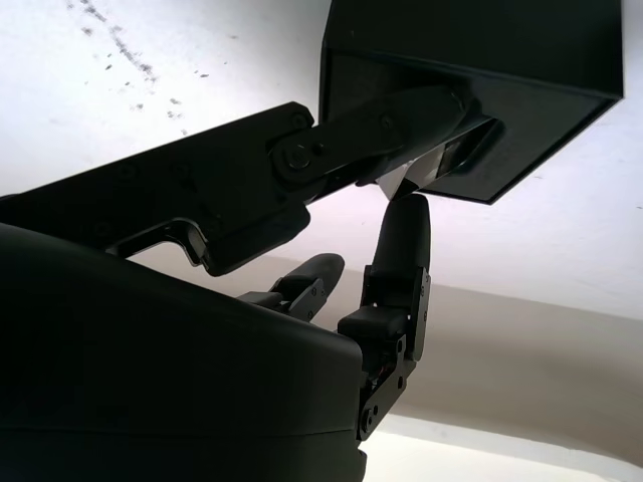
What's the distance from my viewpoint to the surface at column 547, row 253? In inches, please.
16.3 in
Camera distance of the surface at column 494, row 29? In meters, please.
0.115 m
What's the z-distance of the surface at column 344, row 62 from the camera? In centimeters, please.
11.9 cm
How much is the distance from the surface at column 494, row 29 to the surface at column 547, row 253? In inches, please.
14.1 in
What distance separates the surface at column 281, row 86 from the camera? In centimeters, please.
20.7 cm
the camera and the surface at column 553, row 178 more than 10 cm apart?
yes
